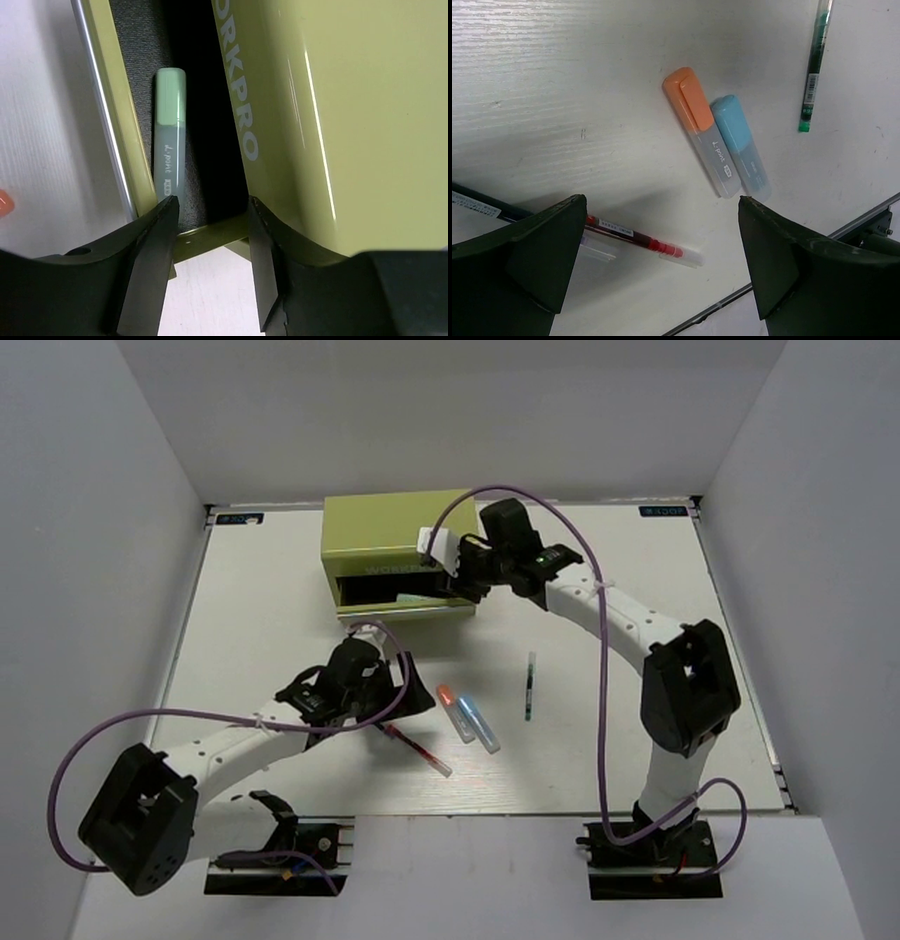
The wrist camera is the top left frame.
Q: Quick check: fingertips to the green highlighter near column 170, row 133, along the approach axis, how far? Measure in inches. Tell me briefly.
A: Something like 2.7 in.
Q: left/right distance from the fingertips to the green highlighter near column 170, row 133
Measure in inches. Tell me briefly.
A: Estimate: 1.3 in to the left.
